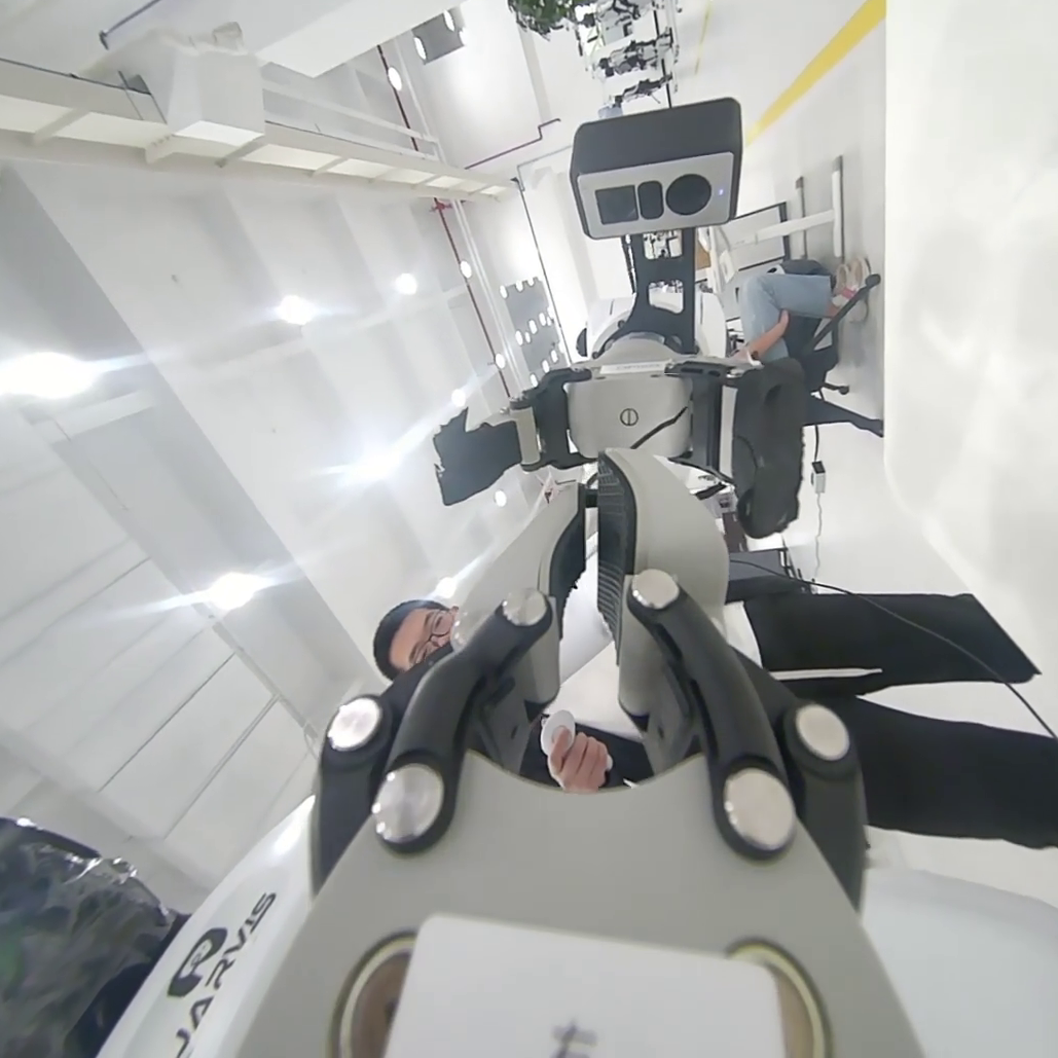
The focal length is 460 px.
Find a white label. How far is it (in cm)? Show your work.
Position in the image: (487, 988)
Edges: (405, 987), (774, 987)
Size in pixels = 774 - 405 = 369 px
Physical size ≈ 3.8 cm
Depth = focal length × physical size / size in pixels = 460 × 3.8 / 369 = 4.7 cm
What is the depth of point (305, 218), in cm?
507.0
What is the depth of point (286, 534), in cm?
441.2
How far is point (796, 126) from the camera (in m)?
2.759
